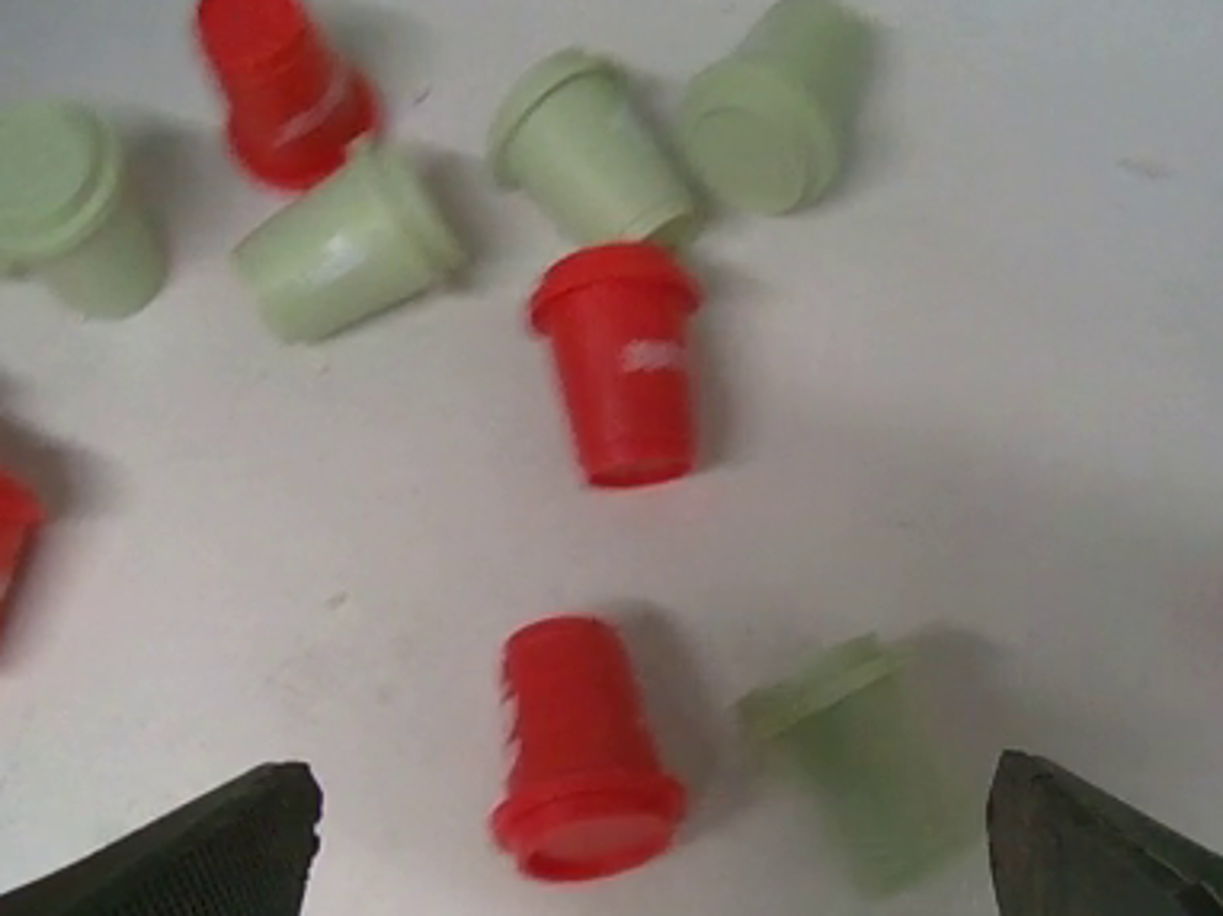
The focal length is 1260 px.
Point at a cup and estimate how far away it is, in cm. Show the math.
Location: (568, 142)
Endpoints: (528, 74), (626, 239)
Size in the image = √((626 − 528)² + (239 − 74)²) = 192 px
Physical size ≈ 4.2 cm
Distance from the camera = focal length × physical size / size in the image = 1260 × 4.2 / 192 = 27.6 cm
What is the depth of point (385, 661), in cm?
26.2
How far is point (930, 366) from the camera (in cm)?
27.2
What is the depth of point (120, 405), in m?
0.284
